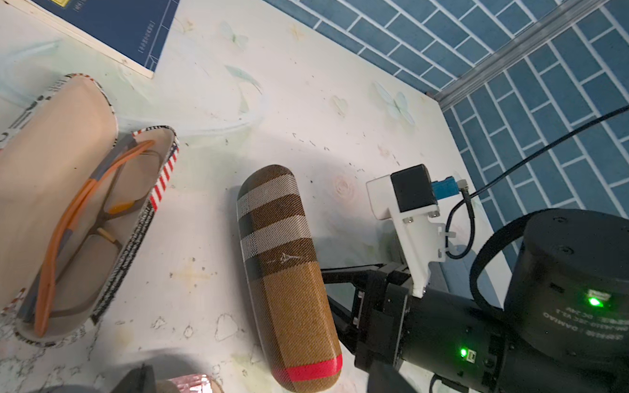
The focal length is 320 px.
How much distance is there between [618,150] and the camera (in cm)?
66.2

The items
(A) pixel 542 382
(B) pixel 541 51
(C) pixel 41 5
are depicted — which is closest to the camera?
(A) pixel 542 382

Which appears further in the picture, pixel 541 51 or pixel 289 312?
pixel 541 51

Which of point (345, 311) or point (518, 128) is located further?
point (518, 128)

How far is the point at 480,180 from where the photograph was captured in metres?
0.81

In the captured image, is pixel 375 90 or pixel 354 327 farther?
pixel 375 90

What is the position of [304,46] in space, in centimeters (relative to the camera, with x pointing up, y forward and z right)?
(23.1, 52.4, -2.2)

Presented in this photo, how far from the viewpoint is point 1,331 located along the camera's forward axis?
0.509 ft

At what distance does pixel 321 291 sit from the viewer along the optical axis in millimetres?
226

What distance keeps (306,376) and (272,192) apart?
12.0 cm

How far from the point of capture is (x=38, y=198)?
0.18m

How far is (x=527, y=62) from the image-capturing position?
0.77 metres

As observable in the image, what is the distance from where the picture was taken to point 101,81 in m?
0.25

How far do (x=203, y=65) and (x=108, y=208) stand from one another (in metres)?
0.20

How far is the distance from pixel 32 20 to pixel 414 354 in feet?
1.28

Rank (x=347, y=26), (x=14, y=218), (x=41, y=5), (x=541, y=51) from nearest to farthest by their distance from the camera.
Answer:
(x=14, y=218), (x=41, y=5), (x=347, y=26), (x=541, y=51)

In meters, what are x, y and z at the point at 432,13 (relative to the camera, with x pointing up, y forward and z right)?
(0.327, 0.647, 0.216)

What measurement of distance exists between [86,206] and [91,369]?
9.6 centimetres

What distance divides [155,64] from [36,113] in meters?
0.14

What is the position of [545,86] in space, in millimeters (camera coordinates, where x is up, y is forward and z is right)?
(214, 746, 464)

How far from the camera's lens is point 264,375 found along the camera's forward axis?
0.847ft

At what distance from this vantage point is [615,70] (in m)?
0.67

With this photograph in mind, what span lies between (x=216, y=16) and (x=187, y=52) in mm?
94
